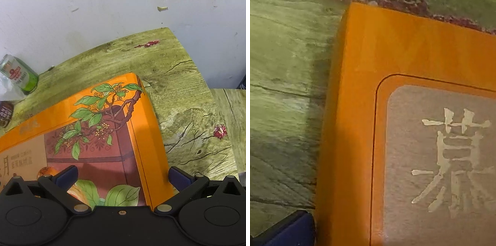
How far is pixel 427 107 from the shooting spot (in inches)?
6.12

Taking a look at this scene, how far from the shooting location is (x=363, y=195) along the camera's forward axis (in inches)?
5.44

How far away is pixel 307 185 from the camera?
0.710ft

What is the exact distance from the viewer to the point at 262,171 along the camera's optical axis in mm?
212

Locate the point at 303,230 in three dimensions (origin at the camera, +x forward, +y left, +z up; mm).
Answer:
(131, 28, -42)

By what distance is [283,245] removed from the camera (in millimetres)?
116

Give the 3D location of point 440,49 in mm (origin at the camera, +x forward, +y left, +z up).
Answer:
(167, -32, 36)

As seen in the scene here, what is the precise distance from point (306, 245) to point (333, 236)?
0.48 inches

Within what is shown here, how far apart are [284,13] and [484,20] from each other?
7.25 inches

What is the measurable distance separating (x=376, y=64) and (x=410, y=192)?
58 millimetres

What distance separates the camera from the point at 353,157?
0.14 m

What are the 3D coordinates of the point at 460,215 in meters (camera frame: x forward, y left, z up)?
(0.144, -0.037, -0.040)

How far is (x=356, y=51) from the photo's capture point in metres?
0.16

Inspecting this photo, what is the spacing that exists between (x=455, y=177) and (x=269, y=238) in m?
0.08

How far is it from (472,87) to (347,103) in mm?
61

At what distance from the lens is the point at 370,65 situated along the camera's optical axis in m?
0.16

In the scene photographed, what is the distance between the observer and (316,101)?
240 millimetres
